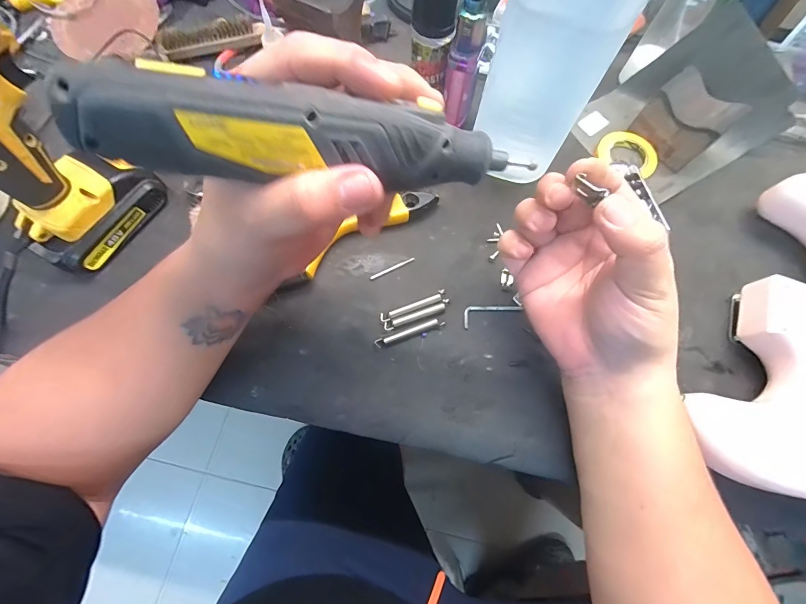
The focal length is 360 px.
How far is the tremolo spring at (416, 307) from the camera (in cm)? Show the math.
Edge pixels: (379, 318), (445, 293)
True span ≈ 6.4 cm
Apparent span = √((445 - 379)² + (318 - 293)²) = 71 px
Distance = focal length × true span / apparent span = 360 × 6.4 / 71 = 32.5 cm
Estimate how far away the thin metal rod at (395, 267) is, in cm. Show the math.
Edge pixels: (369, 279), (414, 258)
True span ≈ 4.7 cm
Apparent span = √((414 - 369)² + (279 - 258)²) = 50 px
Distance = focal length × true span / apparent span = 360 × 4.7 / 50 = 33.8 cm
